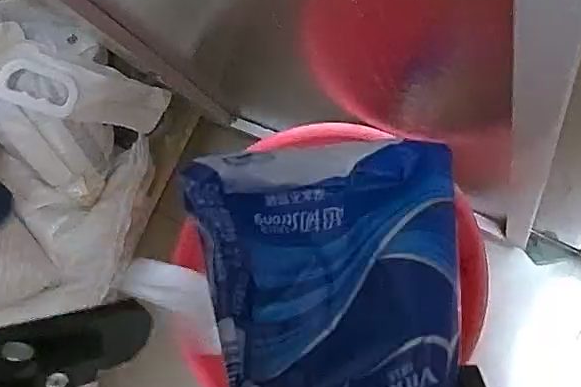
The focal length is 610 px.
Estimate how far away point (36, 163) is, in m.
0.51
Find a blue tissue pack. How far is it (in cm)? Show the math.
Location: (332, 246)
Endpoints: (226, 370), (458, 345)
Span in the image = sqrt((458 - 226)^2 + (370 - 345)^2) = 233 px
True span ≈ 4.3 cm
Depth = focal length * true span / span in the image = 610 * 4.3 / 233 = 11.3 cm
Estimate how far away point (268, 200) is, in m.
0.11
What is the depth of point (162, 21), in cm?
35.0
